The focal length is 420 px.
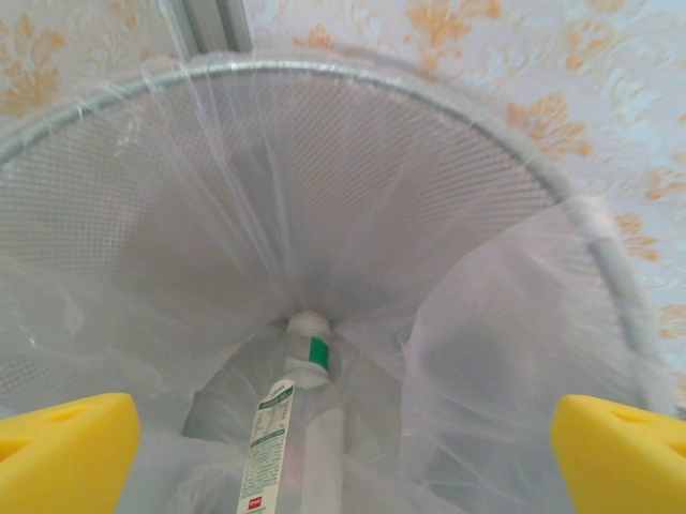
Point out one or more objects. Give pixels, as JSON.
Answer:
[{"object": "clear white-green labelled bottle", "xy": [293, 419]}]

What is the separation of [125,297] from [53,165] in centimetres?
9.0

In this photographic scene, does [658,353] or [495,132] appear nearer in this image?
[658,353]

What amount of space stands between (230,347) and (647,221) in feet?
1.054

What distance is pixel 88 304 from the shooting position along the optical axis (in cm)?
23.0

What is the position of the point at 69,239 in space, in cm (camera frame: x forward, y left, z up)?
(21.2, 13.6, 0.9)

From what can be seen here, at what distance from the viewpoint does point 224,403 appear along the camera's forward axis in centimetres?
36.4

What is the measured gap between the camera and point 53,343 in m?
0.208

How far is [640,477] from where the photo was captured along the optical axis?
6.8 centimetres

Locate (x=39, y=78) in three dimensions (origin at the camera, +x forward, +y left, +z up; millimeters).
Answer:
(210, 150, 90)

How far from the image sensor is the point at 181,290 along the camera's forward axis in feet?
0.934

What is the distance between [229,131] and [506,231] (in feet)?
0.485

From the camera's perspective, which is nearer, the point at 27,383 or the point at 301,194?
the point at 27,383

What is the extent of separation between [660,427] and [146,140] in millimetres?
225

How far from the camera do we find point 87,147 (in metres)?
0.198

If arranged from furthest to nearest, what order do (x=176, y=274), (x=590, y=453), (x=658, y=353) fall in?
(x=176, y=274) > (x=658, y=353) > (x=590, y=453)

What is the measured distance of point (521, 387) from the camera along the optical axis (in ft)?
0.522

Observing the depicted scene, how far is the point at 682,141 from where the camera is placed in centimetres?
20.8
